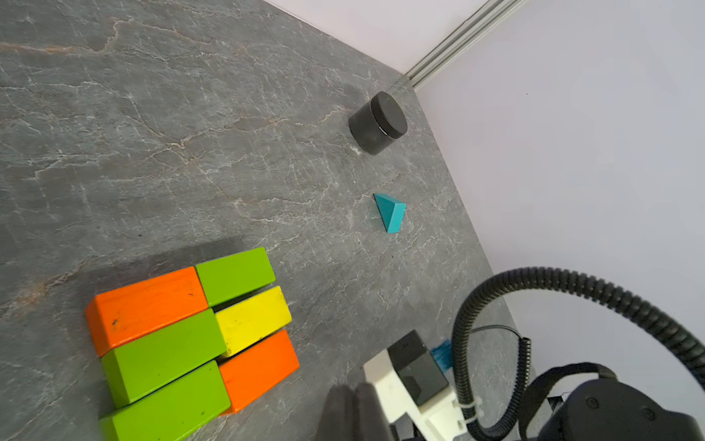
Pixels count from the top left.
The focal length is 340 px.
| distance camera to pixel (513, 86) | 70.2 centimetres |
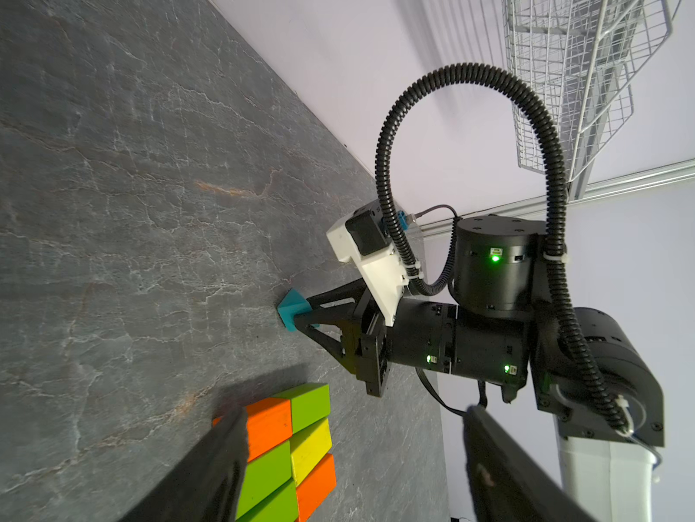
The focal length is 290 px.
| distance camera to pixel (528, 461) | 7.3 centimetres |
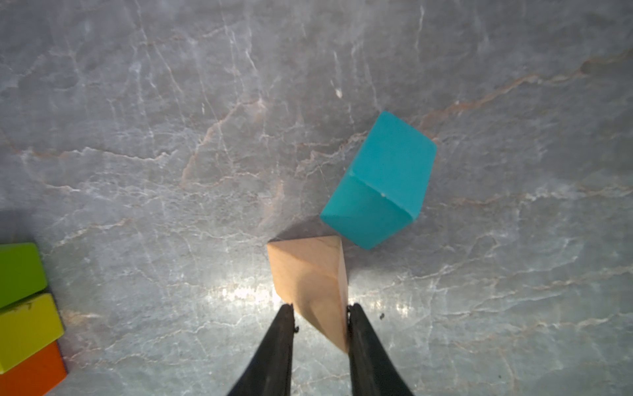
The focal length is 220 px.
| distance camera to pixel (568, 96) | 9.4 centimetres |
